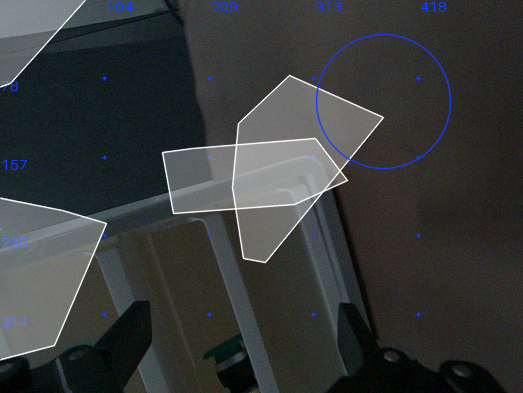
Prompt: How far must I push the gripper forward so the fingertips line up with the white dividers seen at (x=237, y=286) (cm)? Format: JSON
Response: {"estimate_cm": 5.0}

